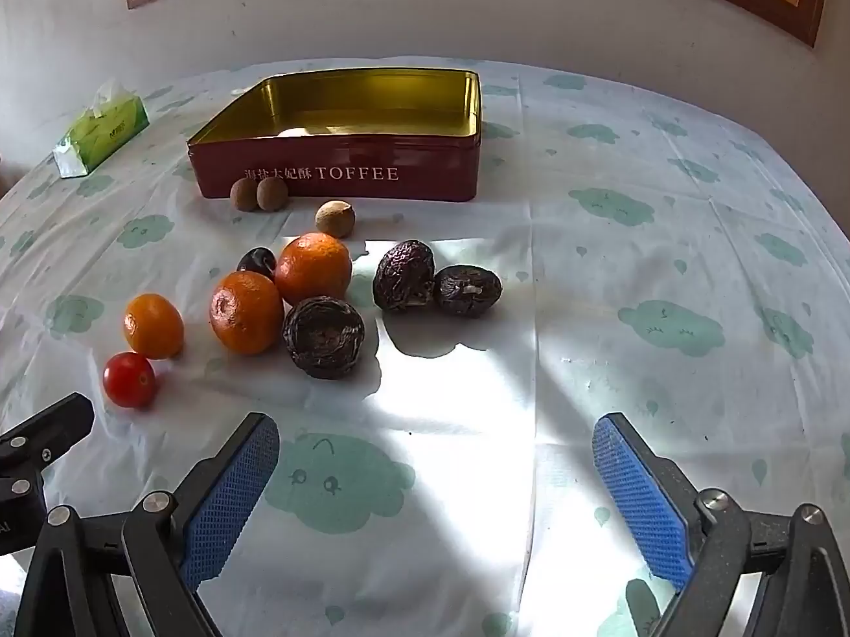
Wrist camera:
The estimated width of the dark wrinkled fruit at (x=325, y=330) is 3.7 cm.
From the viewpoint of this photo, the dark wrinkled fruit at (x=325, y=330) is 17.5 cm away.
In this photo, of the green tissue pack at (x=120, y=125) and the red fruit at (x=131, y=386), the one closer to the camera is the red fruit.
